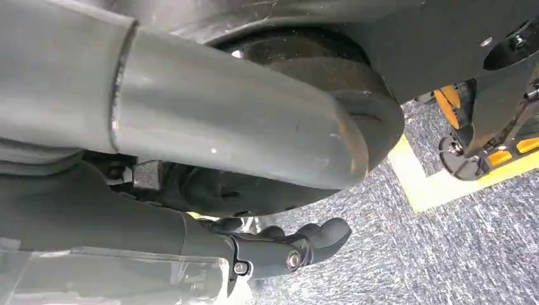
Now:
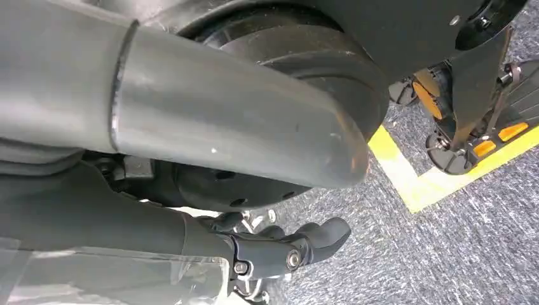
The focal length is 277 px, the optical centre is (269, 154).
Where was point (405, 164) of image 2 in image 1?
[415, 162]
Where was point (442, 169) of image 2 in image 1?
[452, 173]
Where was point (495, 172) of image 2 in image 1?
[506, 183]
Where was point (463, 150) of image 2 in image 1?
[477, 157]
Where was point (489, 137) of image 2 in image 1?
[506, 147]
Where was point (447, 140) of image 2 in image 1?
[462, 145]
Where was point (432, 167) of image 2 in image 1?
[442, 169]
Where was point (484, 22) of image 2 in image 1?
[519, 41]
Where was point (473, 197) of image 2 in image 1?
[479, 205]
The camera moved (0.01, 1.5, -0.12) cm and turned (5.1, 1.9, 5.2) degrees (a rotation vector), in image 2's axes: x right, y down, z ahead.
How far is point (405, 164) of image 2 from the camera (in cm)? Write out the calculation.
In image 1: (415, 162)
Lens distortion: small
Corrected for the turn = (415, 162) rotated by (-5.1, -1.9, -5.2) degrees = (405, 174)
Parallax in y = 174 - 164 = 10 px
Pixels from centre = 174 - 154 = 20 px
Depth = (focal length * move down - pixels from centre * move ahead) / parallax = (277 * 1.5 - 20 * (-0.12)) / 10 = (415.5 - (-2.4)) / 10 = 417.9 / 10 = 41.8 cm
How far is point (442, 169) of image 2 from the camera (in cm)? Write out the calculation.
In image 1: (452, 173)
Lens distortion: small
Corrected for the turn = (452, 173) rotated by (-5.1, -1.9, -5.2) degrees = (442, 181)
Parallax in y = 181 - 169 = 12 px
Pixels from centre = 181 - 154 = 27 px
Depth = (focal length * move down - pixels from centre * move ahead) / parallax = (277 * 1.5 - 27 * (-0.12)) / 12 = (415.5 - (-3.24)) / 12 = 418.74 / 12 = 34.9 cm
